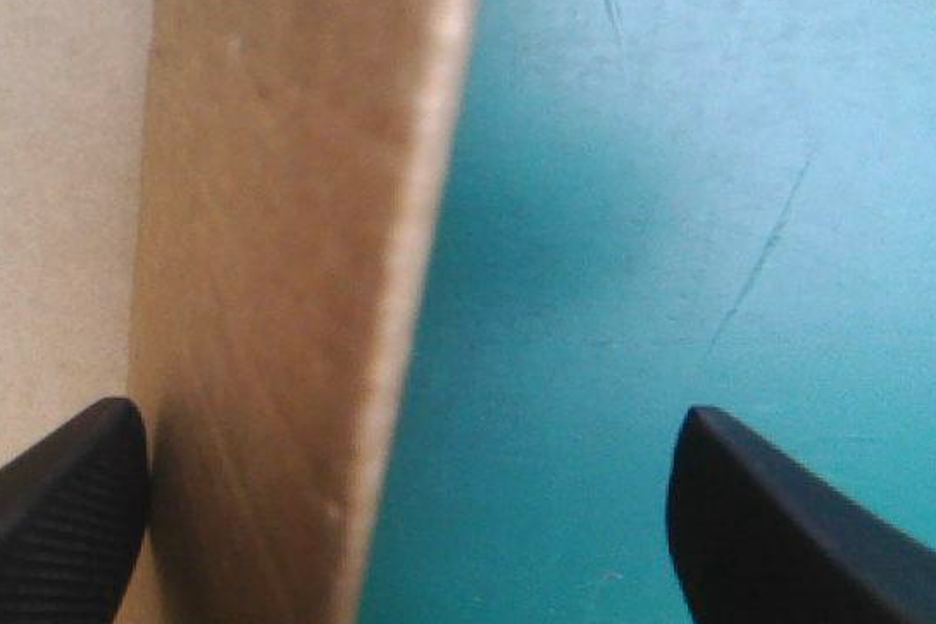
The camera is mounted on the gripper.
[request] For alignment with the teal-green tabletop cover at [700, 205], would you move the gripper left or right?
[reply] Hmm, right.
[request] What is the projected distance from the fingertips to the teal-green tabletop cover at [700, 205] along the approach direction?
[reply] 4.8 centimetres or so.
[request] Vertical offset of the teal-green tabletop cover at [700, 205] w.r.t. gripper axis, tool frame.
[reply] 2.3 centimetres up relative to the gripper axis.
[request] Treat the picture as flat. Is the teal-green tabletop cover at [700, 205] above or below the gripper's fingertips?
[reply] The teal-green tabletop cover at [700, 205] appears above the gripper's fingertips in the picture.
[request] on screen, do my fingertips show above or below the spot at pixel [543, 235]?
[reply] In the picture, the fingertips are below the spot at pixel [543, 235].
